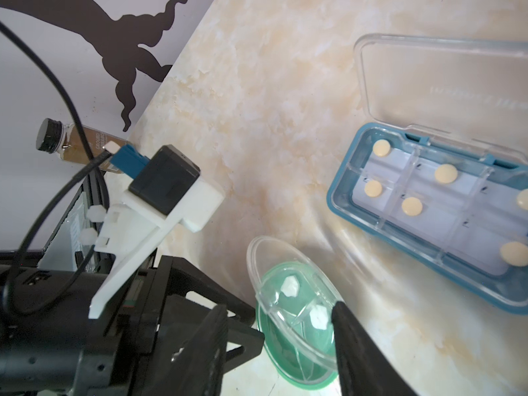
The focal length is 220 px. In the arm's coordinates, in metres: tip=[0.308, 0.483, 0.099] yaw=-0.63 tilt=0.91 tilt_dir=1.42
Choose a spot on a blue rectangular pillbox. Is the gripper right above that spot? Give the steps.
Blue rectangular pillbox: pixel (463, 219)
Going straight down, the gripper lands at: (334, 300)
Offset right in the image: about 0.079 m
Offset up in the image: about 0.046 m
Image right, in the arm's axes = (cos(yaw), sin(yaw)) = (cos(-0.63), sin(-0.63)) = (0.808, -0.589)
Image up, in the arm's axes = (-sin(yaw), cos(yaw)) = (0.589, 0.808)
Move = offset right * image right + offset up * image up = 0.079 * (0.808, -0.589) + 0.046 * (0.589, 0.808) = (0.091, -0.009) m
New position = tip + move = (0.308, 0.483) + (0.091, -0.009) = (0.399, 0.474) m
Distance to move = sqrt(0.091^2 + (-0.009)^2) = 0.091 m
Lined up (within 0.02 m)? 0.091 >= 0.02, so no
